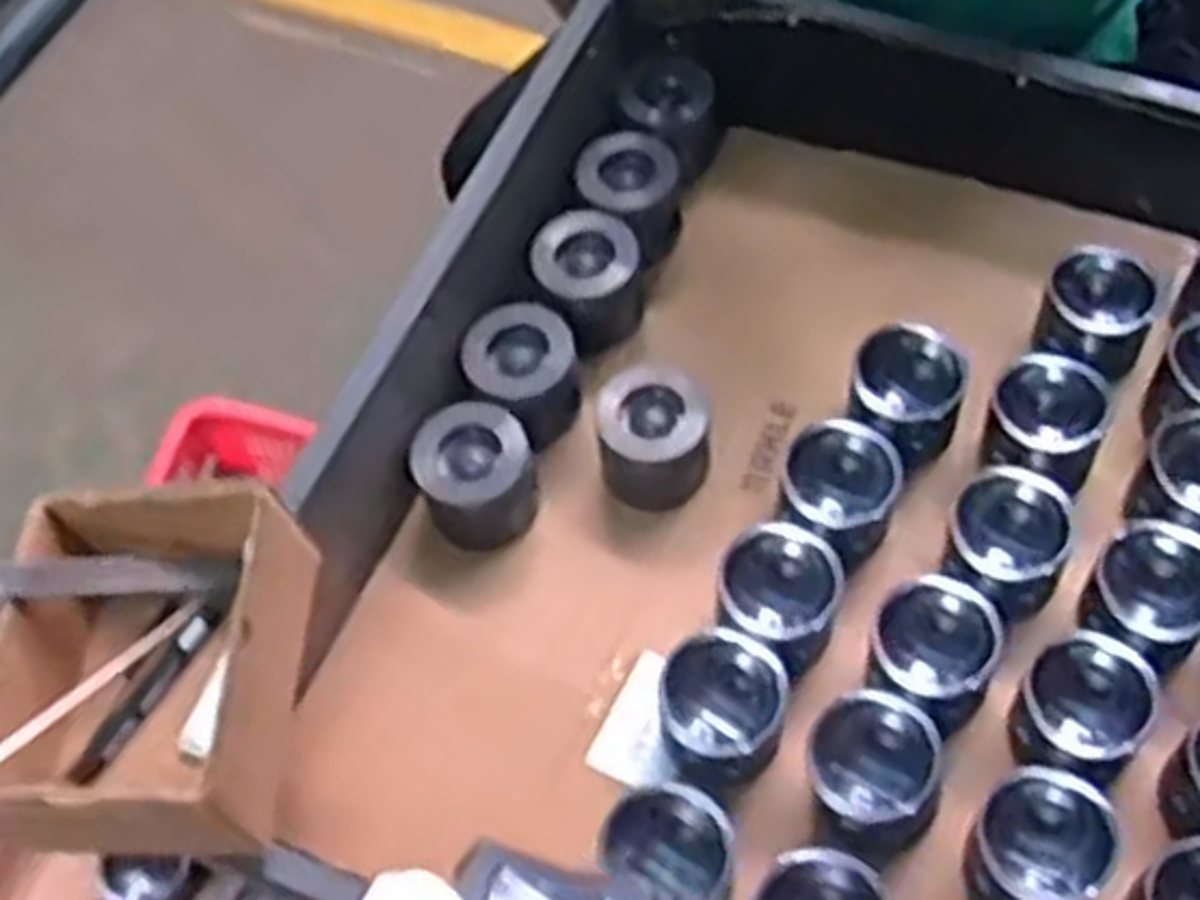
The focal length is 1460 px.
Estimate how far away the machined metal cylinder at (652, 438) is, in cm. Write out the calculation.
Opposite edges: (652, 365), (652, 512)
Actual size ≈ 11.0 cm
Size in pixels = 512 - 365 = 147 px
Depth = focal length × actual size / size in pixels = 1460 × 11.0 / 147 = 109.3 cm
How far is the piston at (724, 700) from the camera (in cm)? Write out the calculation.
Opposite edges: (724, 628), (725, 792)
Actual size ≈ 11.1 cm
Size in pixels = √((725 - 724)² + (792 - 628)²) = 164 px
Depth = focal length × actual size / size in pixels = 1460 × 11.1 / 164 = 98.8 cm
